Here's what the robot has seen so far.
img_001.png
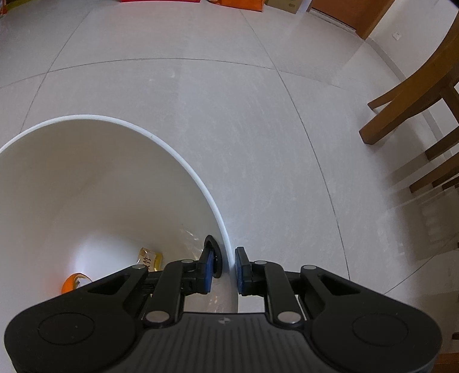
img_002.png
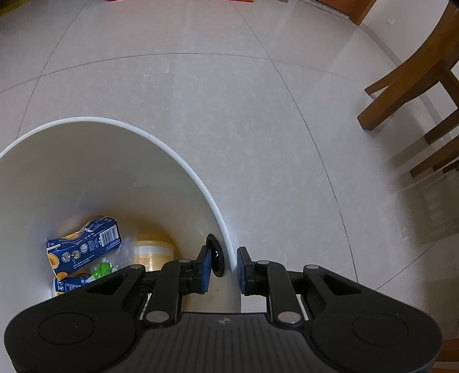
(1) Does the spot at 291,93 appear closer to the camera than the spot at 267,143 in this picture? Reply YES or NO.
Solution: NO.
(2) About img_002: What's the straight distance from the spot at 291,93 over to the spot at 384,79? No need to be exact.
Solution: 43 cm.
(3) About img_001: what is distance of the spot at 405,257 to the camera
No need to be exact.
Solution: 43 cm.
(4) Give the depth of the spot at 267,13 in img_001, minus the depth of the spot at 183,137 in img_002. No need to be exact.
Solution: 51 cm.
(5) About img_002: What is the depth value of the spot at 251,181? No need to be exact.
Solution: 41 cm.
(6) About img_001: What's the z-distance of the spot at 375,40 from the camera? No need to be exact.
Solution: 145 cm.
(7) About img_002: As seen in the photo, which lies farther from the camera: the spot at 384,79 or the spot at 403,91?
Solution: The spot at 384,79.
